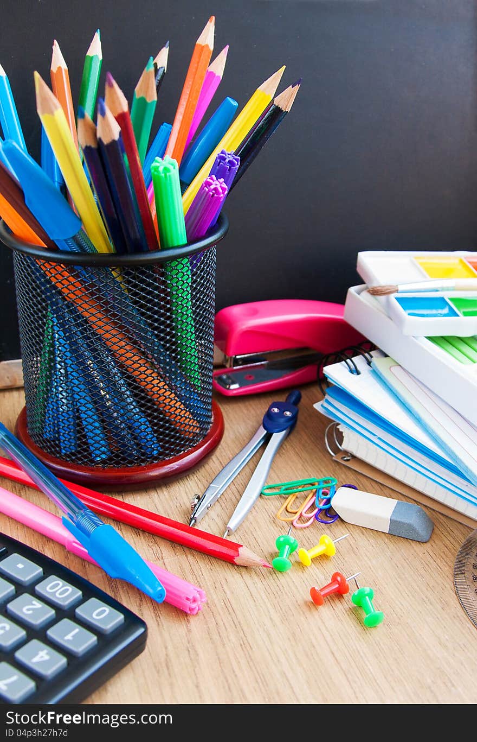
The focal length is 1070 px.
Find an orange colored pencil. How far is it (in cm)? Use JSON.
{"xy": [190, 91], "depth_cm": 52.2}
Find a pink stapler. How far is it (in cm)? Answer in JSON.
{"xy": [277, 343], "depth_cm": 63.8}
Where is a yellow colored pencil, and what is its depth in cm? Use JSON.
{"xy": [70, 164], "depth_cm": 46.1}
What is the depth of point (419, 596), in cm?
48.8
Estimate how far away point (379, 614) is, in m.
0.470
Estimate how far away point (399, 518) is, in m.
0.519
